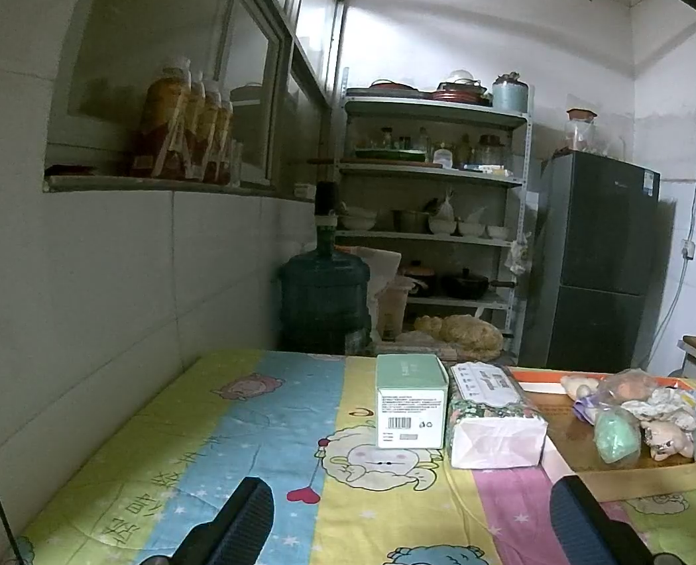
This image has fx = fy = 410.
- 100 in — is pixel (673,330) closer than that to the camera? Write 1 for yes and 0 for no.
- 1
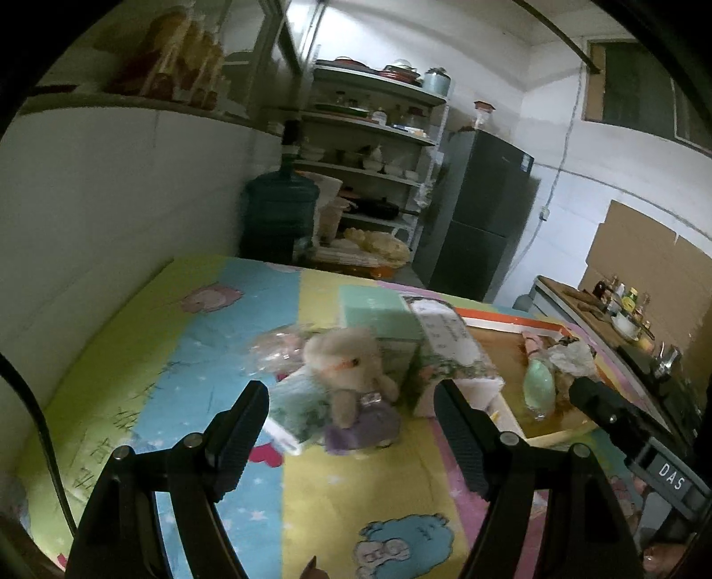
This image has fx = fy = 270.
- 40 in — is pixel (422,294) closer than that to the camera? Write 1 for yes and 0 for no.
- 1
